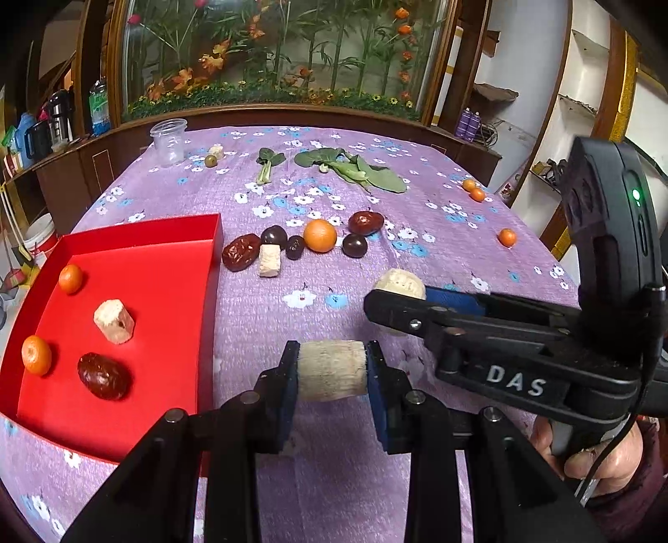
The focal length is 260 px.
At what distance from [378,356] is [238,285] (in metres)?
0.161

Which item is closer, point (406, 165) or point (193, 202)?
point (193, 202)

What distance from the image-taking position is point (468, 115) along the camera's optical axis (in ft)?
3.882

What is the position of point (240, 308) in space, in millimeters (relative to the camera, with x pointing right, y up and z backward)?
(-78, -23, -207)

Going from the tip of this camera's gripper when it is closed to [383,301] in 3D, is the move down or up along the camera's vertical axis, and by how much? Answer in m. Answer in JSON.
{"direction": "up", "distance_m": 0.024}

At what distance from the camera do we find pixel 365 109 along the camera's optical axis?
1207 millimetres

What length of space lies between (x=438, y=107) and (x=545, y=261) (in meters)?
1.506

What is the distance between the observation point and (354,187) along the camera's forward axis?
386mm

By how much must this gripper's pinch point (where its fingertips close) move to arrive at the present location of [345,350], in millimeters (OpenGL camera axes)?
(6, 4, 18)

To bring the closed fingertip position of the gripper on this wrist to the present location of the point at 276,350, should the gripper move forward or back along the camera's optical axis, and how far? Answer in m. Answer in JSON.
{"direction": "forward", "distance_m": 0.055}

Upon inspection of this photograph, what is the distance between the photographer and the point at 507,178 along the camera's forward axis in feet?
4.405

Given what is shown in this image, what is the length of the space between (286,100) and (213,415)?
4.693 ft

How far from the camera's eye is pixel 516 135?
1.183m

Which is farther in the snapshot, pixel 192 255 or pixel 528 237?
pixel 528 237

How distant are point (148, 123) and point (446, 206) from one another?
139.1cm

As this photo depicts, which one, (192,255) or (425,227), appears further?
(425,227)

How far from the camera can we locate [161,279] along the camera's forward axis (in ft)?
0.683

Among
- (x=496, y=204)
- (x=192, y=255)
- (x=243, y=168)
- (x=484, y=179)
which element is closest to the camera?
(x=192, y=255)

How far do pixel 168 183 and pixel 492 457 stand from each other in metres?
0.481

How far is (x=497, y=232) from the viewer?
1.296 feet

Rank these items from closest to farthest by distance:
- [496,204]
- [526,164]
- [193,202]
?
[193,202] < [496,204] < [526,164]

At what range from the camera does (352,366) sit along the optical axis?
0.108m

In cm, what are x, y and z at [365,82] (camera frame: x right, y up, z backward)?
(18.4, 112.9, -112.6)

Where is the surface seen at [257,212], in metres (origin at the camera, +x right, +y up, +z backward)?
(-0.094, 0.085, -0.303)

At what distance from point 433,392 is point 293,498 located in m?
0.128

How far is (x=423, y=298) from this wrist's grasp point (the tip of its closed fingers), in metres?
0.065

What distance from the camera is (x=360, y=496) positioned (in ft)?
0.381
